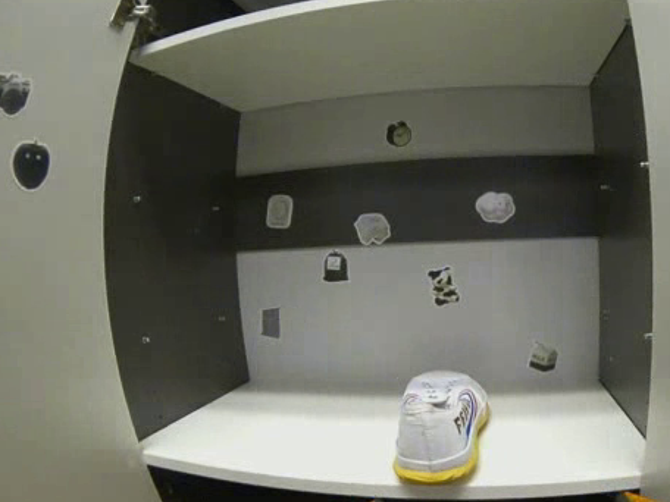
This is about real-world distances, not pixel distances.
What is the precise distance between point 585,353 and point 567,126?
34.4 centimetres

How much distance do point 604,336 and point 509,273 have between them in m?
0.15

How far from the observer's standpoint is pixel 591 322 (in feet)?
1.72

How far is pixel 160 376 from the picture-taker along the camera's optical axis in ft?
1.59

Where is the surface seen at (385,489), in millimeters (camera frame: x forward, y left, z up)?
(324, -27, -211)

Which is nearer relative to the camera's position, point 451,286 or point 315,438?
point 315,438

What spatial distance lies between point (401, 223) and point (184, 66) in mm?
360

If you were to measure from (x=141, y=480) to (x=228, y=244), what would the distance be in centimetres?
37.4

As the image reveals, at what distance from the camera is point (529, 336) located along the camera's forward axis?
1.806 ft

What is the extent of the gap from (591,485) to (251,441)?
0.32 m

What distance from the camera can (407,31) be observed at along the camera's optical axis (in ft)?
1.39

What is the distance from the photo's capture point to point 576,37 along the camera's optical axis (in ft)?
1.28

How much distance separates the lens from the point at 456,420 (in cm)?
33.1

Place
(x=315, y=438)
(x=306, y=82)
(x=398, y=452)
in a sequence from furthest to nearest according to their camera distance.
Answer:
(x=306, y=82) → (x=315, y=438) → (x=398, y=452)

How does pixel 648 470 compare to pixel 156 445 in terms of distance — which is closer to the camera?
pixel 648 470

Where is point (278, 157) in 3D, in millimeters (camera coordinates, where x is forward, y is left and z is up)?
(661, 87, 149)

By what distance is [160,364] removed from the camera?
48.8 centimetres

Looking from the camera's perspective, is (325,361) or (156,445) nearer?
(156,445)

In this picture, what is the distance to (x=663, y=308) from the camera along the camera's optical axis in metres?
0.24

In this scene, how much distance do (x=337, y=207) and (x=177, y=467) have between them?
0.41m

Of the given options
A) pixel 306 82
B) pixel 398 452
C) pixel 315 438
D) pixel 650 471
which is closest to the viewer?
pixel 650 471

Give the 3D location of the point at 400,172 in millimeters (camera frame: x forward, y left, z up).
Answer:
(609, -83, 118)

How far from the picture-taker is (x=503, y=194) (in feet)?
1.86
